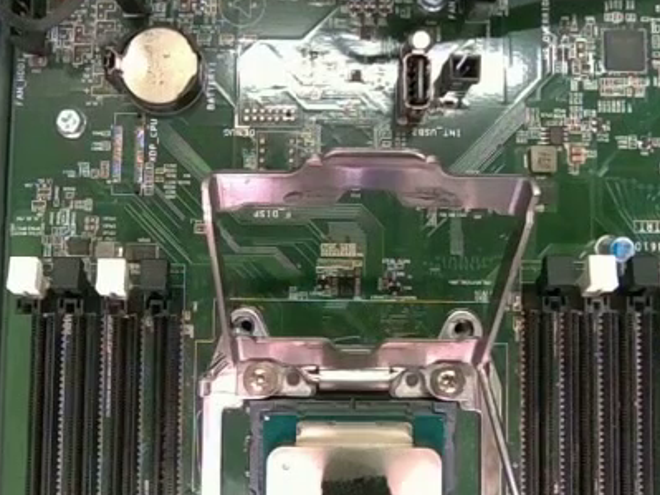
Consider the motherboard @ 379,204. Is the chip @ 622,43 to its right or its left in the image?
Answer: right
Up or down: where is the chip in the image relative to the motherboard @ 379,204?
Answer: up
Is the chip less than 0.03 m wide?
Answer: Yes.
